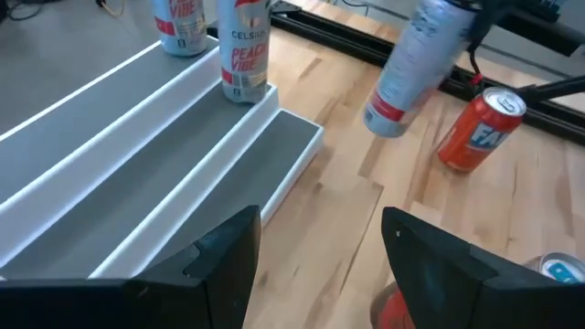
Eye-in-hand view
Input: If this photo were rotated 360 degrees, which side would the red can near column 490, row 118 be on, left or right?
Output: Right
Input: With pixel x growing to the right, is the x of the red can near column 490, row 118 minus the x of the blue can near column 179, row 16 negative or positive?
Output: Positive
